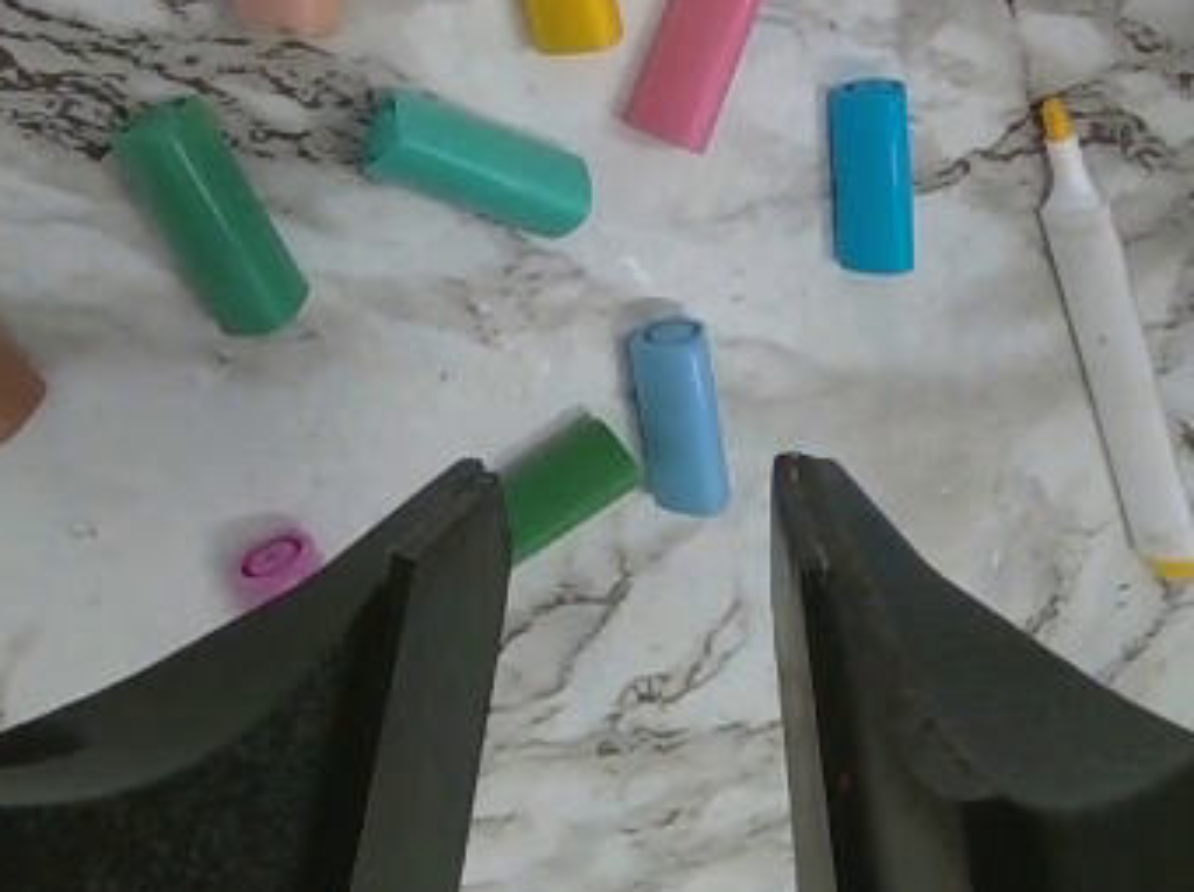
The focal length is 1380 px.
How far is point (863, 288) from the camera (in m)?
0.236
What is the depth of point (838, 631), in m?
0.096
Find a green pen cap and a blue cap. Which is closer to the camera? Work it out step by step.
Green pen cap: at (173, 155), depth ≈ 16.7 cm
Blue cap: at (670, 365), depth ≈ 21.2 cm
Comparison: 16.7 < 21.2
Closer: green pen cap
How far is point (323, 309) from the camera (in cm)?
19.1
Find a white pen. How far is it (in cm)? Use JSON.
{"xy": [1083, 236], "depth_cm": 24.6}
